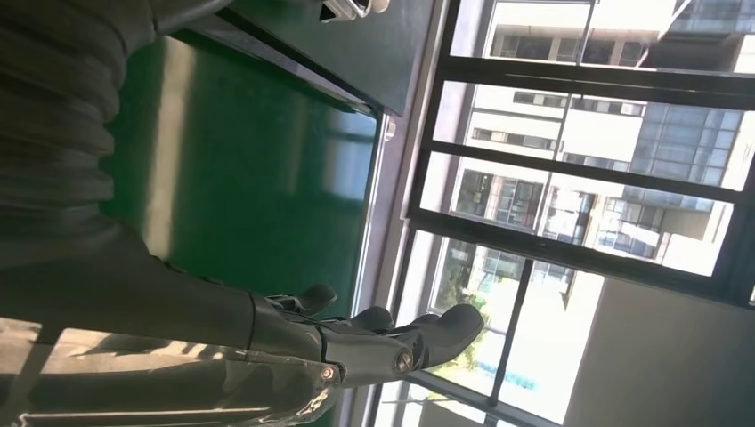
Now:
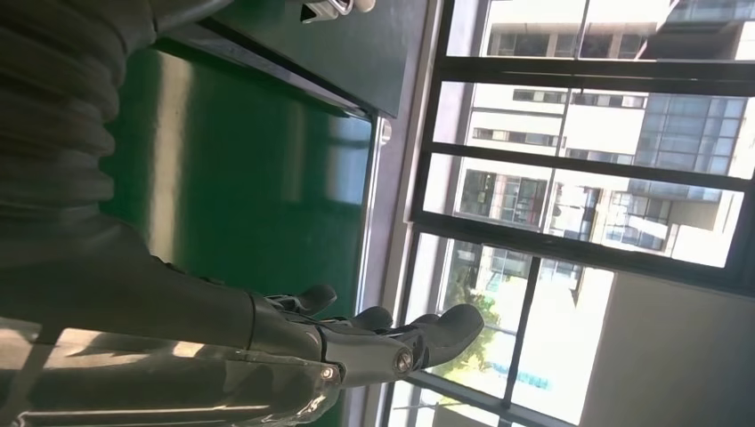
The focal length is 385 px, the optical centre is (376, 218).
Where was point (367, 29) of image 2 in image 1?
[379, 30]
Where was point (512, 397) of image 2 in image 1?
[499, 395]
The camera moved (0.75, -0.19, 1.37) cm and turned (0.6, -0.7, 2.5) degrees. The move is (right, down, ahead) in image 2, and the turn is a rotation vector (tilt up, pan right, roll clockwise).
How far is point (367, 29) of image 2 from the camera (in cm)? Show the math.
In image 1: (379, 30)
Lens distortion: small
Without the rotation = (379, 30) rotated by (-0.6, 0.7, -2.5) degrees = (376, 35)
Shift in x = 376 - 367 = 9 px, too small to triangulate
Depth by eye ≈ 69.7 cm
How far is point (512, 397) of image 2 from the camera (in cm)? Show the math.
In image 1: (499, 395)
Lens distortion: small
Without the rotation = (499, 395) rotated by (-0.6, 0.7, -2.5) degrees = (513, 395)
Shift in y = 395 - 397 = -2 px, too small to triangulate
Depth by eye ≈ 275.3 cm
